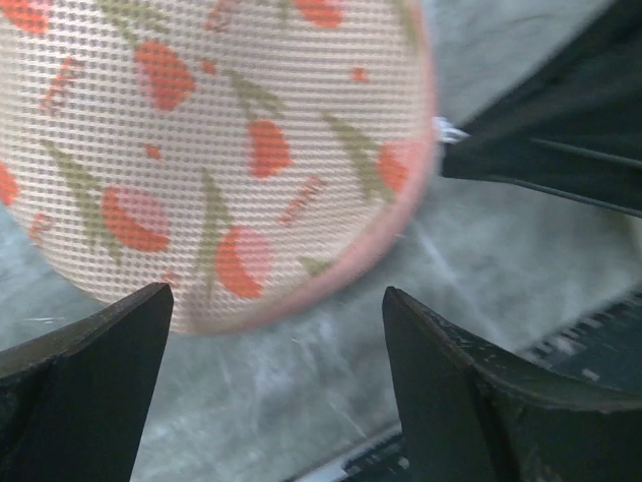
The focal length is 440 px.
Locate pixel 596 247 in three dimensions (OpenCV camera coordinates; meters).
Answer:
(0.154, 0.004, 0.254)

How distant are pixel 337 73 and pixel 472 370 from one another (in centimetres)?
11.7

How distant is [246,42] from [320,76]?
0.095 feet

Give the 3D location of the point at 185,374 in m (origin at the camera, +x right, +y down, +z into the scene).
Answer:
(-0.066, 0.065, 0.209)

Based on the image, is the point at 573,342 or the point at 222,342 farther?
the point at 573,342

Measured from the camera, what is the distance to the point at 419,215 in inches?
9.08

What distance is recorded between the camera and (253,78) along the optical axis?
15.7 cm

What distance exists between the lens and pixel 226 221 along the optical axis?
0.165 meters

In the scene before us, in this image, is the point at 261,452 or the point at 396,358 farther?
the point at 261,452

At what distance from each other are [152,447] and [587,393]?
7.98 inches

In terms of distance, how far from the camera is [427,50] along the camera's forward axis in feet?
0.541

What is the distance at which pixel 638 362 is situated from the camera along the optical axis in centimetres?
26.3

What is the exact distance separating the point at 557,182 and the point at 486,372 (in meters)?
0.113

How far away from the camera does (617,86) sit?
0.126 meters

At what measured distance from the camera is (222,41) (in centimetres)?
15.1

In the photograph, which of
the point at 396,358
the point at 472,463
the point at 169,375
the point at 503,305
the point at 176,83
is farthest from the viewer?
the point at 503,305

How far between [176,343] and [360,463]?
115 millimetres

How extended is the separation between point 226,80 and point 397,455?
0.664 feet

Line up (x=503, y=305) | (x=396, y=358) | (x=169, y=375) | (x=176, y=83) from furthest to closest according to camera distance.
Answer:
(x=503, y=305), (x=169, y=375), (x=176, y=83), (x=396, y=358)

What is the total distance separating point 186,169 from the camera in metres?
0.160

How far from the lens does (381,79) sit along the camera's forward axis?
16.1 cm

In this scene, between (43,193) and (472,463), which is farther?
(43,193)

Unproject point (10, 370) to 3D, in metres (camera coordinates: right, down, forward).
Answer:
(-0.054, 0.022, 0.072)
